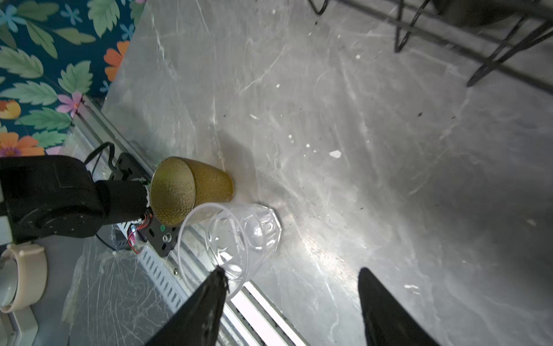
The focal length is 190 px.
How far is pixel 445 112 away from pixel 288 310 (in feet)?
0.895

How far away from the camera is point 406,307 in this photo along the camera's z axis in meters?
0.195

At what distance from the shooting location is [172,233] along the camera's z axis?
303mm

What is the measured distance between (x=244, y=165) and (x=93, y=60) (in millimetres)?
466

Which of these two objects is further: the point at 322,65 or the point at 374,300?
the point at 322,65

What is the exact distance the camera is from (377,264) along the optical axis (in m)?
0.207

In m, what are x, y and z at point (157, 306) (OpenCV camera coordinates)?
(-0.210, 0.208, 0.309)

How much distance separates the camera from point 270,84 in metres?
0.271

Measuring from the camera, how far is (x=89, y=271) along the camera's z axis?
1.242 ft

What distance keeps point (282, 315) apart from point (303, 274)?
5.8cm

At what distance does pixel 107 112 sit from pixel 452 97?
1.951 ft

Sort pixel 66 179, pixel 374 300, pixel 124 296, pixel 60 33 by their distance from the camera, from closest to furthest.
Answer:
pixel 374 300
pixel 66 179
pixel 124 296
pixel 60 33

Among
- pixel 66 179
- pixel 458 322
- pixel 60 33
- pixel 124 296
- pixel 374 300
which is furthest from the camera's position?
pixel 60 33

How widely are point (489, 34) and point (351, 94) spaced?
13.2cm

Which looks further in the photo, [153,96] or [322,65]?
[153,96]

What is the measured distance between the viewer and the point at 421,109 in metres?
0.202

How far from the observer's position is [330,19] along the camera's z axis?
0.804 feet

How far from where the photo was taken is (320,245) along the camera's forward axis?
0.231 metres

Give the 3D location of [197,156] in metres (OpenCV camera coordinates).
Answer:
(-0.148, -0.016, 0.310)

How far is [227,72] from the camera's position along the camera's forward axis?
30.0 cm

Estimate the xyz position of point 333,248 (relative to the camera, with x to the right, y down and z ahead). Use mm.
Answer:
(51, 88, 225)

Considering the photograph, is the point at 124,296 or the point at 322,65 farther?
the point at 124,296

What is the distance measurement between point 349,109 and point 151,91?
1.193ft
